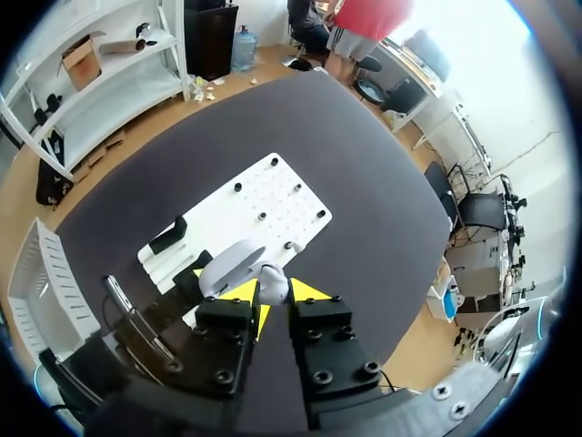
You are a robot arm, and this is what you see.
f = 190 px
- camera-to-spot at x=231, y=75 distance: 1359 mm.
- d(the spot at x=231, y=75, the spot at x=190, y=124): 1495 mm.
- the spot at x=434, y=225 z-depth: 421 mm.
- deeper object, the spot at x=422, y=338 vs the spot at x=190, y=124: The spot at x=422, y=338.
